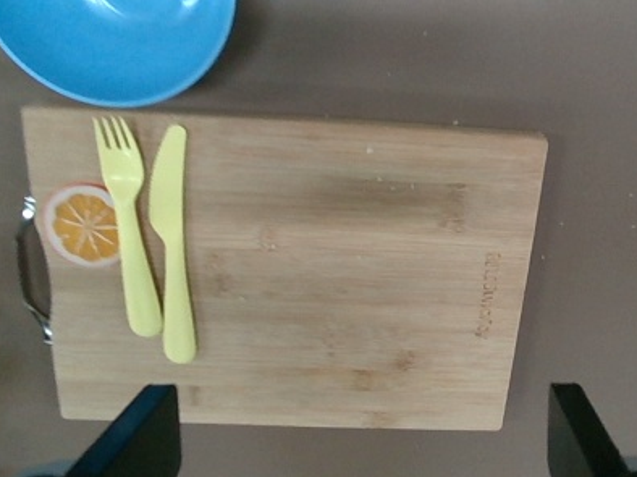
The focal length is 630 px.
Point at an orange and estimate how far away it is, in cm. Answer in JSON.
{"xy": [81, 230], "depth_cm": 40.4}
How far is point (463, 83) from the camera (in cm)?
40.3
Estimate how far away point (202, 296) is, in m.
0.429
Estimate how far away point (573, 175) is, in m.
0.429
